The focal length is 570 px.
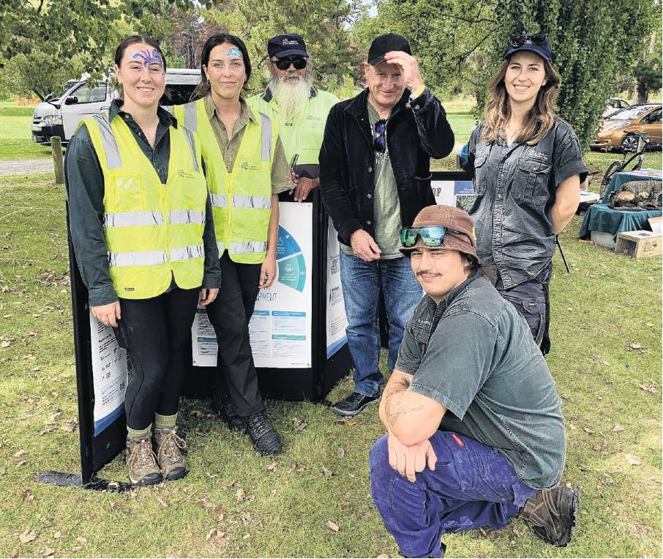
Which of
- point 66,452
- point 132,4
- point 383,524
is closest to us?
point 383,524

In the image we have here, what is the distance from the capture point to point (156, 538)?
2721mm

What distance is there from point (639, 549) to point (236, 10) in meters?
21.3

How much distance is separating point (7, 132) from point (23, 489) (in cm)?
2594

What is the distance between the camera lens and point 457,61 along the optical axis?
45.5 feet

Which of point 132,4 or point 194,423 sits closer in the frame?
point 194,423

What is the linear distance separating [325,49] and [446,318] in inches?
608

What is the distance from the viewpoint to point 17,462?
3285mm

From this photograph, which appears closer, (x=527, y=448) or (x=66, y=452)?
(x=527, y=448)

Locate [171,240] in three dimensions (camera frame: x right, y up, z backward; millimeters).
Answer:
(-775, 188, -2779)

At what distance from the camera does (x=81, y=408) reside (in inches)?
116

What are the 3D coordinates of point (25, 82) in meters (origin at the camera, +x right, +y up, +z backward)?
(-10.18, 6.54, -19.06)

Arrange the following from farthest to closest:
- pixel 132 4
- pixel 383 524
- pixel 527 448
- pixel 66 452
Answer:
pixel 132 4 > pixel 66 452 > pixel 383 524 > pixel 527 448

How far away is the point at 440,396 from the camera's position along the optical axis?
6.56 ft

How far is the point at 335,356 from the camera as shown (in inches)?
164

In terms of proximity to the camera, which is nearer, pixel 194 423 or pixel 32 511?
pixel 32 511

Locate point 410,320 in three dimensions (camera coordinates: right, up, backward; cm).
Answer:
(34, -17, -243)

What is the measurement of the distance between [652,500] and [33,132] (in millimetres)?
18392

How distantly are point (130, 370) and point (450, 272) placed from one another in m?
2.04

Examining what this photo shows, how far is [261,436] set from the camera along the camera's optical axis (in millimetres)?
3426

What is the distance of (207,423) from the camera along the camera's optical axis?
3.71 meters

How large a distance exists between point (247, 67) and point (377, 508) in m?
2.33

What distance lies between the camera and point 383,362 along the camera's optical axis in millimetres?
4660
